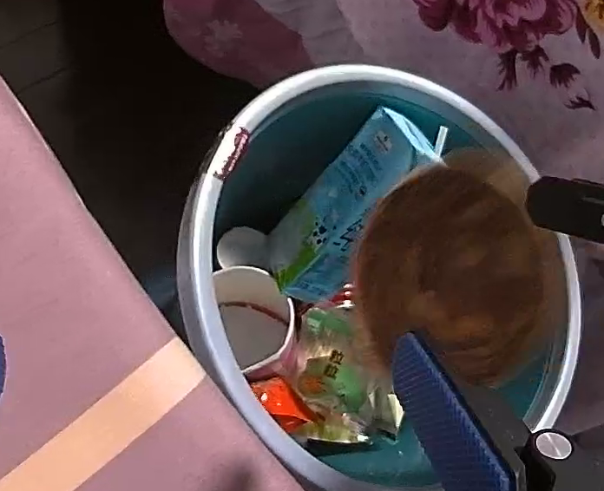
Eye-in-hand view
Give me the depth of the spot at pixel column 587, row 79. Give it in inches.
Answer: 11.4 in.
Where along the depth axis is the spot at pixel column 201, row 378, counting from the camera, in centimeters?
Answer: 15.8 cm.
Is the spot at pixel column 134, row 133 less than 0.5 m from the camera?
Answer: No.
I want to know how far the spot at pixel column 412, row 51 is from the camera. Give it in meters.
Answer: 0.361 m.
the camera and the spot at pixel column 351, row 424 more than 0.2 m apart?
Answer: Yes.
